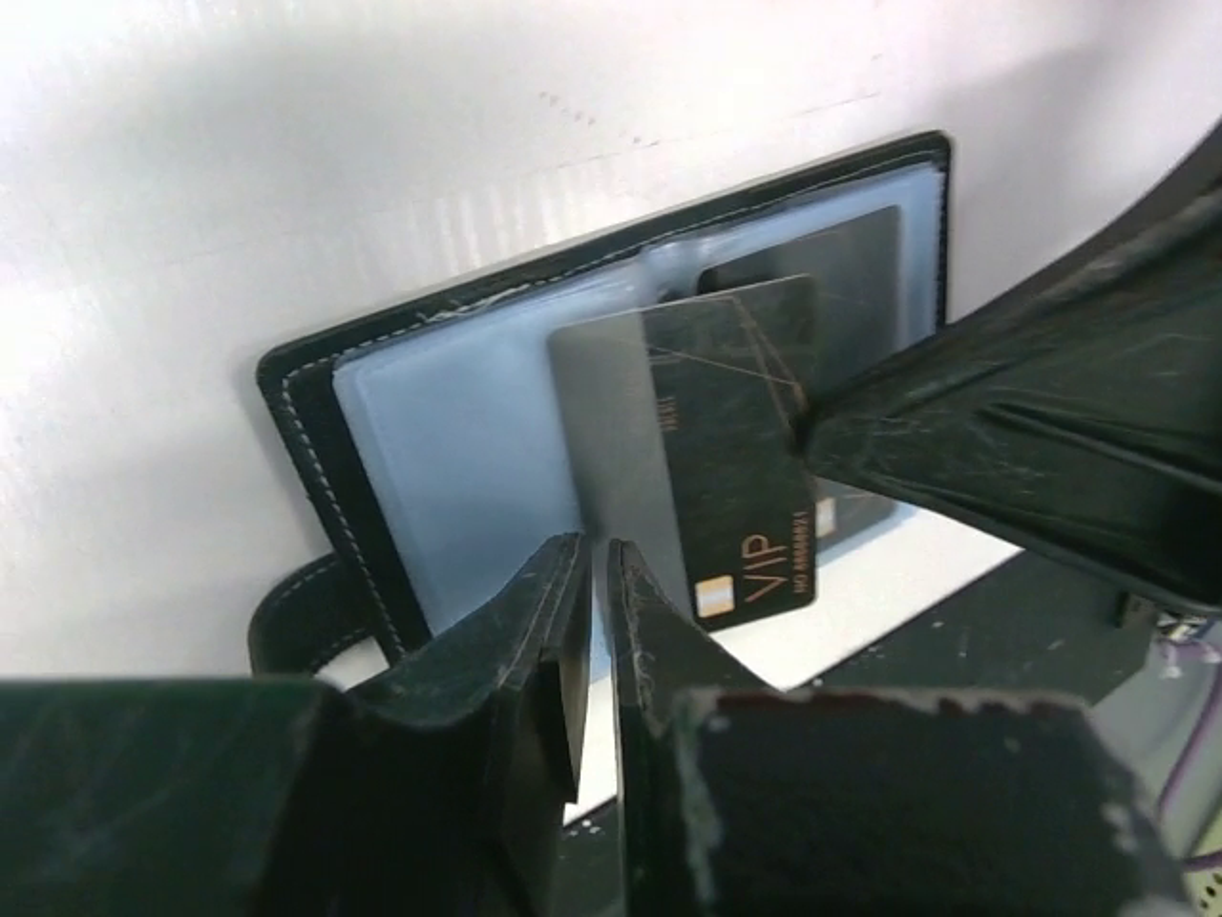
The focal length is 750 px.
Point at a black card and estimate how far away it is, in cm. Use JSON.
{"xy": [680, 392], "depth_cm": 14.8}
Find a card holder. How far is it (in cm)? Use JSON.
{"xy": [659, 256], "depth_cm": 14.6}
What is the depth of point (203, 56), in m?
0.10
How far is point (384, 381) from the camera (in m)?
0.13
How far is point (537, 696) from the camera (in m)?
0.08
